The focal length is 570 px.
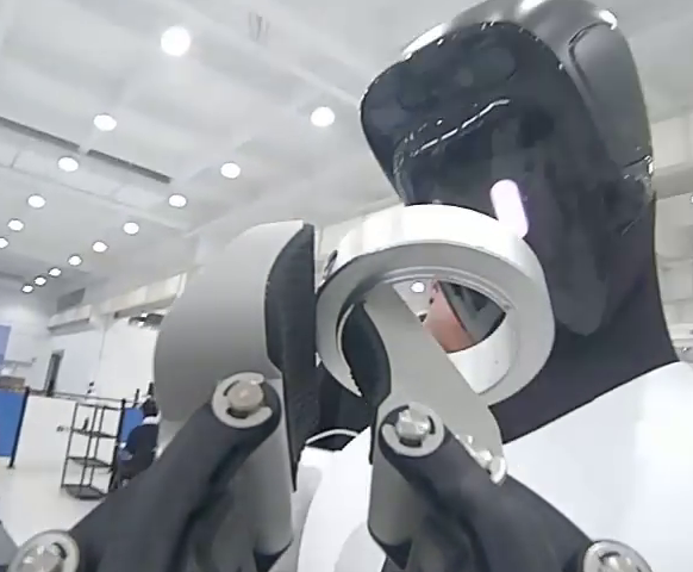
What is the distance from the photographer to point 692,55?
6322mm

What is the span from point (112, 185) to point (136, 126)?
1143mm

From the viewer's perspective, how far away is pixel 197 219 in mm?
9360

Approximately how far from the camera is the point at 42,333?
856.8cm

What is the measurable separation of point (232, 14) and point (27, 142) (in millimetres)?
4030

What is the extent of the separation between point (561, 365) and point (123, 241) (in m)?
9.515

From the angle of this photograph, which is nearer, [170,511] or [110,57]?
[170,511]

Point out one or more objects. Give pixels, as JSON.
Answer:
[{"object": "large white ring", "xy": [525, 314]}]

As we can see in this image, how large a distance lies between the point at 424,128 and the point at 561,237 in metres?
0.109

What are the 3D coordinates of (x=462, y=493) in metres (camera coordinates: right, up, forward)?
(0.016, -0.029, 0.080)

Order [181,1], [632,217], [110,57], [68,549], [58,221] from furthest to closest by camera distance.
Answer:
[58,221] > [110,57] > [181,1] > [632,217] > [68,549]

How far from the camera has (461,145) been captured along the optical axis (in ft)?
1.177

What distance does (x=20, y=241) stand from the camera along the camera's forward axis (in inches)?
331.97

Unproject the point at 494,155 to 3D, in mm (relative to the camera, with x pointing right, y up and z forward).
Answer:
(90, 80, 349)

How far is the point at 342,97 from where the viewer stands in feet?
23.652

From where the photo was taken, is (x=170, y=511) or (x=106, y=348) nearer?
(x=170, y=511)

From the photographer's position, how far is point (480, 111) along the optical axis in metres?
0.342

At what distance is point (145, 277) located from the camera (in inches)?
356.93
